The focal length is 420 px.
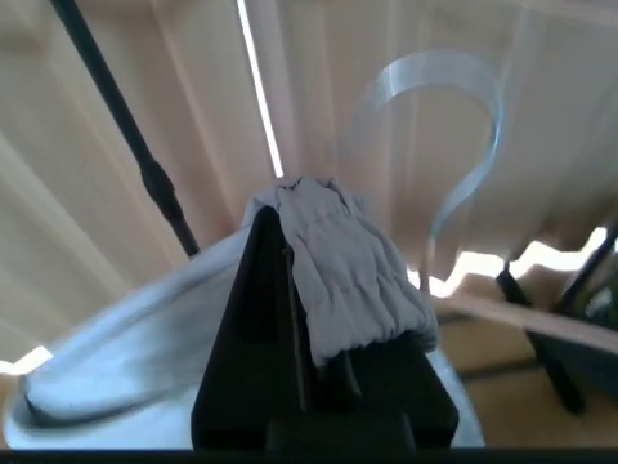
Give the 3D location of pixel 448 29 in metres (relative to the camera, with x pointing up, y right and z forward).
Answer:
(0.310, 0.212, 0.668)

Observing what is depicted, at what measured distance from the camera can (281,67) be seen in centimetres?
62.3

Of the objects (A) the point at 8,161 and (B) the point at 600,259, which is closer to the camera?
(A) the point at 8,161

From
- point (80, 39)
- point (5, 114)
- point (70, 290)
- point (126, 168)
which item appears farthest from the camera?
point (70, 290)

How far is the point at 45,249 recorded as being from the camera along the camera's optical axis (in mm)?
848

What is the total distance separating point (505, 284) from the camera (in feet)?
4.181

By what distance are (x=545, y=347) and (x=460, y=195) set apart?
0.507 metres

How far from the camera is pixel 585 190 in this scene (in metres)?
1.102

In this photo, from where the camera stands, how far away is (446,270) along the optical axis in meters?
1.289

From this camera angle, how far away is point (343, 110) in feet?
2.443

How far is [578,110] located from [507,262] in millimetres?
563

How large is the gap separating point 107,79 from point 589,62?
79.3 centimetres

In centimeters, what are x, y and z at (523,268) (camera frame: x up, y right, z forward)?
(-10.8, 62.2, 129.4)

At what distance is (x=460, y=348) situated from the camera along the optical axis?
1185mm

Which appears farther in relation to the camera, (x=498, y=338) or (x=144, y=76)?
(x=498, y=338)

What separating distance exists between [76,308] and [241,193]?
575 mm

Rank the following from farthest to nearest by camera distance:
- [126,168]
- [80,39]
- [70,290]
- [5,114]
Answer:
[70,290], [126,168], [5,114], [80,39]

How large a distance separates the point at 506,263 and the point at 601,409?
1.395ft

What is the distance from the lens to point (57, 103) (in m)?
0.620

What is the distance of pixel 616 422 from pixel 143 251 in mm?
1178

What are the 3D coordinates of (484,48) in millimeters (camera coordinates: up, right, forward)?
(296, 282, 710)

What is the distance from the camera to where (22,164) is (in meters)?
0.658

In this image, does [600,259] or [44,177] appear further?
[600,259]
